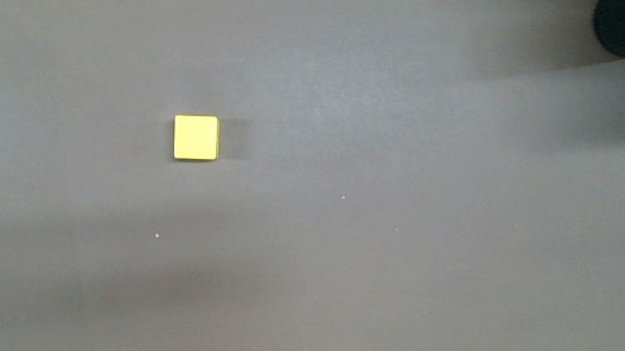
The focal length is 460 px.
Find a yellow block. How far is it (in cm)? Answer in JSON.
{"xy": [197, 132], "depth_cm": 54.3}
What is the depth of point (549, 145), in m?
0.58
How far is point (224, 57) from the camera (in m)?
0.57
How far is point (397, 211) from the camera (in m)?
0.59
